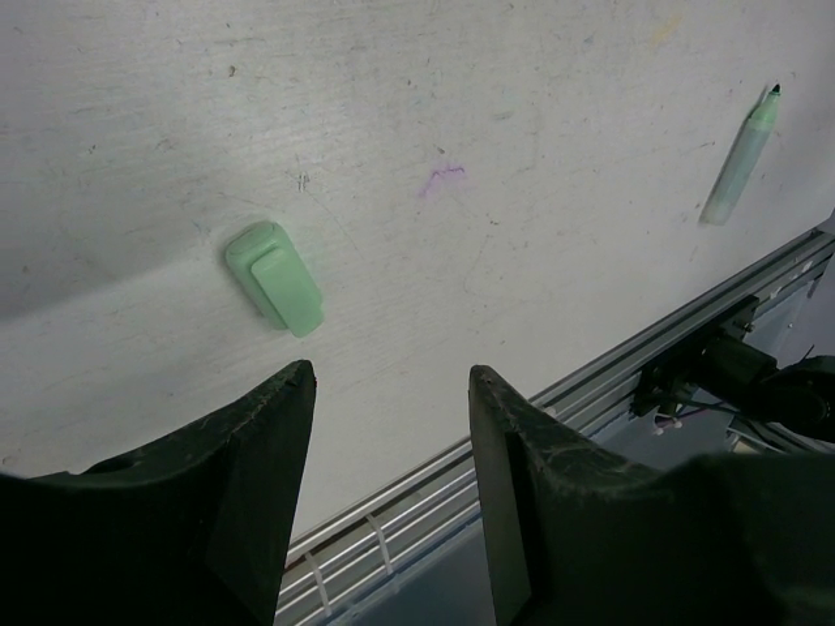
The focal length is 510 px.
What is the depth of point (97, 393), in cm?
18.5
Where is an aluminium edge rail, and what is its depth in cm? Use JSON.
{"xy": [626, 364], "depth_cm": 45.9}
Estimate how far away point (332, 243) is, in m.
0.214
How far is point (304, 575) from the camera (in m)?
0.324
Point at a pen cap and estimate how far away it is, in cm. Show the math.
Pixel: (274, 277)
Endpoints: (243, 230), (311, 332)
Size in pixels = √((311 - 243)² + (332 - 230)²) = 123 px
Real size ≈ 4.7 cm
Depth = focal length × real size / size in pixels = 510 × 4.7 / 123 = 19.5 cm
